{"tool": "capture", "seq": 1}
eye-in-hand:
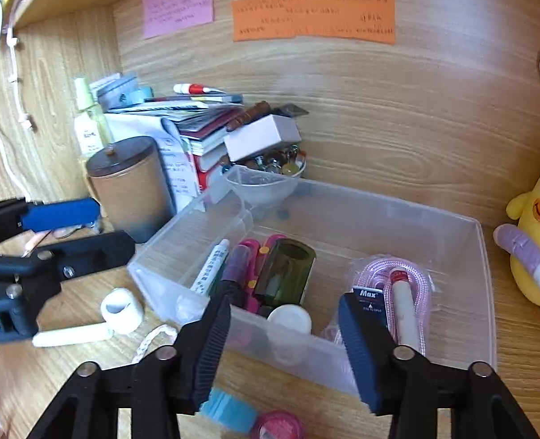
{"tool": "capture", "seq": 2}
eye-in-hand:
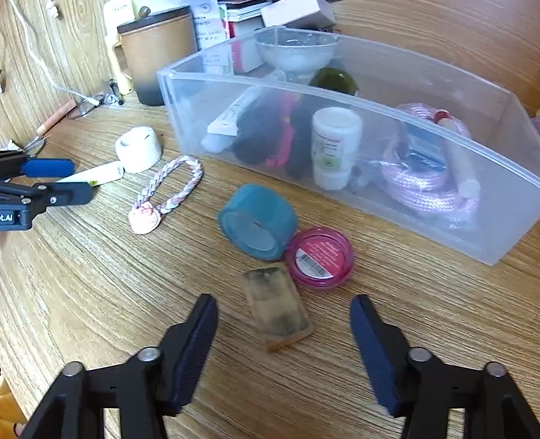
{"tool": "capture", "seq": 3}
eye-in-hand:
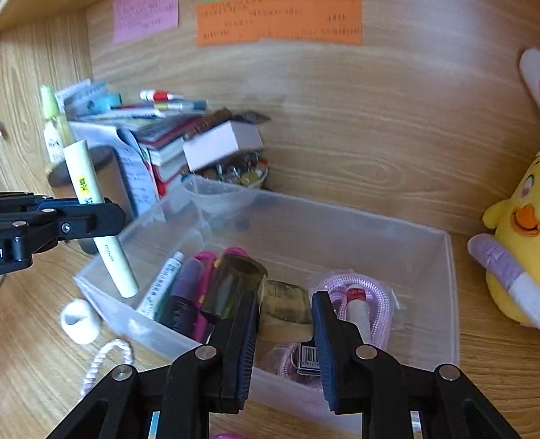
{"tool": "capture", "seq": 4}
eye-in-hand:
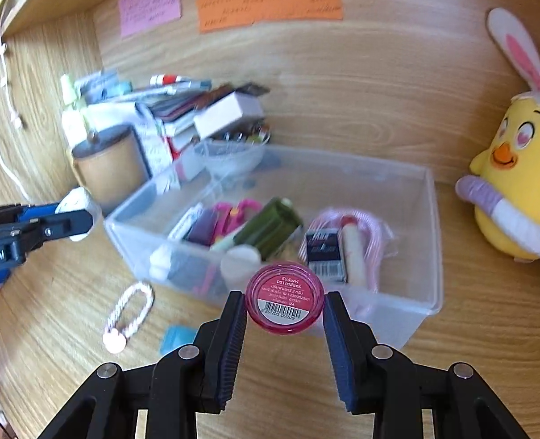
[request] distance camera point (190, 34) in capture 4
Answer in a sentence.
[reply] It's about 0.342 m away.
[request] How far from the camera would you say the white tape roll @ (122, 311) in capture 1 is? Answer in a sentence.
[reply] It's about 0.212 m away.
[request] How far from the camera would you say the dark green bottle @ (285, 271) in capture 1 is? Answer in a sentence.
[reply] It's about 0.216 m away.
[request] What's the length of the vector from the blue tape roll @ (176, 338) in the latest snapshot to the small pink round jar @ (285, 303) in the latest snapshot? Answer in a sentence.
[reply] The distance is about 0.096 m.
